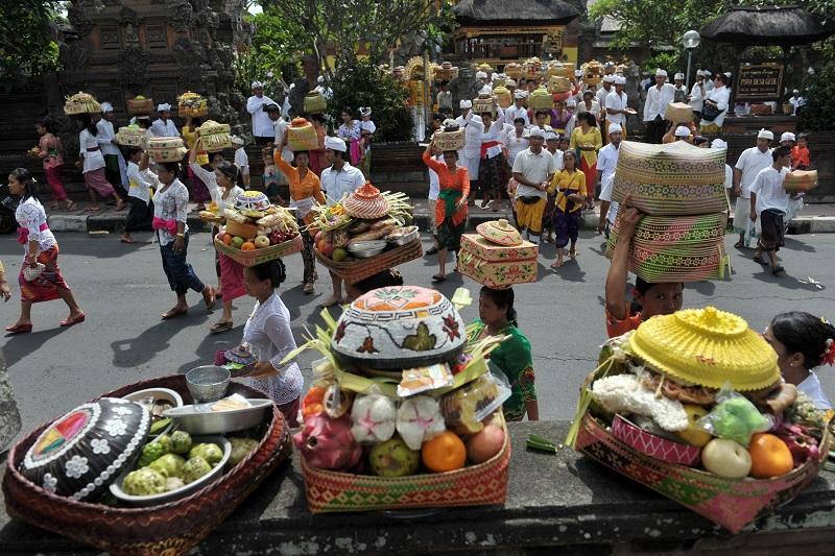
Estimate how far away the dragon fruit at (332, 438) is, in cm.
196.5
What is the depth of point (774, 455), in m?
1.958
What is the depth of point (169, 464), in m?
1.928
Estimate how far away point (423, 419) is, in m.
1.938
